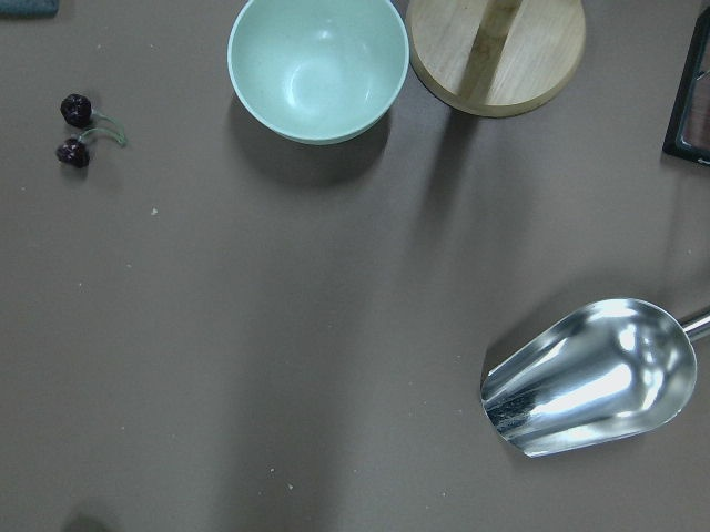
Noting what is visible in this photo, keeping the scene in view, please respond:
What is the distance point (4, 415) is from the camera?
0.409 meters

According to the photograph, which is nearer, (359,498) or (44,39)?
(359,498)

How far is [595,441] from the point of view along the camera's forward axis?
14.90 inches

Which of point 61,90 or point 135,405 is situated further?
point 61,90

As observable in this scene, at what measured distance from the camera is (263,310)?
16.28 inches

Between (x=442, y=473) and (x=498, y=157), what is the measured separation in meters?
0.256

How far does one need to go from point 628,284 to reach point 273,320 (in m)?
0.286

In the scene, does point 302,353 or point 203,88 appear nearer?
point 302,353

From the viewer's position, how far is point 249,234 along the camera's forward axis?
1.381ft

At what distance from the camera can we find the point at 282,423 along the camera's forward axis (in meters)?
0.403

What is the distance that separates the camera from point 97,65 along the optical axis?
44.1 cm

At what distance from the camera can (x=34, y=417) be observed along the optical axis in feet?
1.339

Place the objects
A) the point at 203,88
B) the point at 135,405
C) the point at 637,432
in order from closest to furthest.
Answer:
1. the point at 637,432
2. the point at 135,405
3. the point at 203,88

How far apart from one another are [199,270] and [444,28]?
28.5cm

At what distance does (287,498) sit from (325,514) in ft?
0.104

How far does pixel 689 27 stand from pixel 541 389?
33.2cm

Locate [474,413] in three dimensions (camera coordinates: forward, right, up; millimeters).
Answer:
(400, 92, -117)

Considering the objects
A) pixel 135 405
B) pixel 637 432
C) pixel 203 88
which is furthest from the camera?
pixel 203 88

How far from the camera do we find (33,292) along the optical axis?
0.420 meters

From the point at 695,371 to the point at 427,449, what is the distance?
198 mm

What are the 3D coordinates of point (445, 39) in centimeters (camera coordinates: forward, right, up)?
(42.5, 7.4, 18.7)

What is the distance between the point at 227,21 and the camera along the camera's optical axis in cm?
44.3

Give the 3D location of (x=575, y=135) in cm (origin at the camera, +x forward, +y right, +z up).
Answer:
(42.4, 18.1, 10.6)
